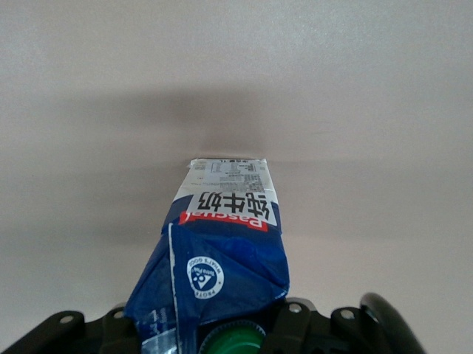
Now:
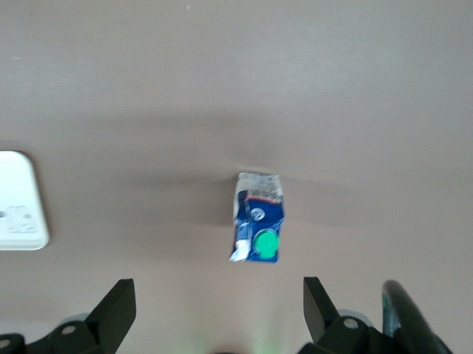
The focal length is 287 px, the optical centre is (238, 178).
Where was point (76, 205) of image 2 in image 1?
out of view
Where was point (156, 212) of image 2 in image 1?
[40, 235]
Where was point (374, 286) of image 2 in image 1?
[436, 336]
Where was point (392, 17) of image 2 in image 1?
out of view
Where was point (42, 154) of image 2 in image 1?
out of view
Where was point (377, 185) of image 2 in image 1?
[458, 165]
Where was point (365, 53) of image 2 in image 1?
out of view
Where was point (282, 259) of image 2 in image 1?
hidden
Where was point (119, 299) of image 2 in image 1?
on the gripper
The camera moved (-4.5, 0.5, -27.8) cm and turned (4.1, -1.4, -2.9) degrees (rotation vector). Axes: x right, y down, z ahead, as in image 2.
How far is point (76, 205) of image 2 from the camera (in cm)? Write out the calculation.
In image 1: out of view, so can't triangulate
Estimated depth ≈ 59.5 cm
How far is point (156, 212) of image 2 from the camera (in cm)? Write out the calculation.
In image 1: (40, 235)
Lens distortion: small
With the camera's turn undone = (40, 235) rotated by (-4.1, 1.4, 2.9) degrees = (44, 246)
Shift in x = 44 − 156 = -112 px
Pixels from centre = 44 − 238 = -194 px
Depth = (focal length × move right − pixels from centre × move ahead) ÷ shift = (287 × (-4.5) − (-194) × (-27.8)) ÷ (-112) = (-1291.5 − 5393.2) ÷ (-112) = -6684.7 ÷ (-112) = 59.7 cm
